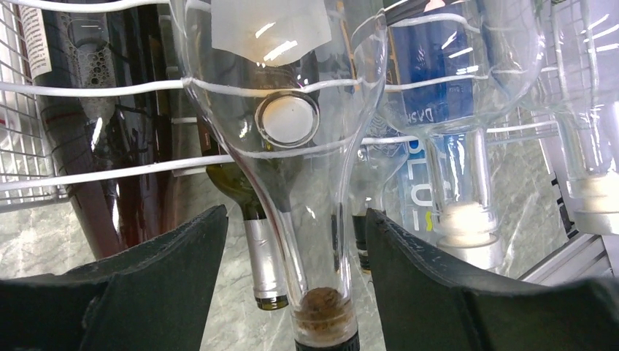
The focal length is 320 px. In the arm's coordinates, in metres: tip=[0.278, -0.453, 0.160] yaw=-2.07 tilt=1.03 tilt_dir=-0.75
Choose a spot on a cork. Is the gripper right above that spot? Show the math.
Cork: pixel (325, 306)
Where the gripper would land: (295, 214)
Offset right in the picture ≈ 0.008 m
Offset up in the picture ≈ -0.039 m
Picture right, in the arm's axes = (cos(yaw), sin(yaw)) = (cos(-2.07), sin(-2.07)) = (-0.479, -0.878)
Picture up, in the arm's axes = (-sin(yaw), cos(yaw)) = (0.878, -0.479)
Move = offset right · picture right + offset up · picture up = 0.008 · (-0.479, -0.878) + (-0.039) · (0.878, -0.479) = (-0.038, 0.012) m
New position = tip + move = (0.278, -0.453) + (-0.038, 0.012) = (0.240, -0.441) m
Length of the move = √((-0.038)² + 0.012²) = 0.040 m
Lined up (within 0.02 m)? 0.040 ≥ 0.02, so no
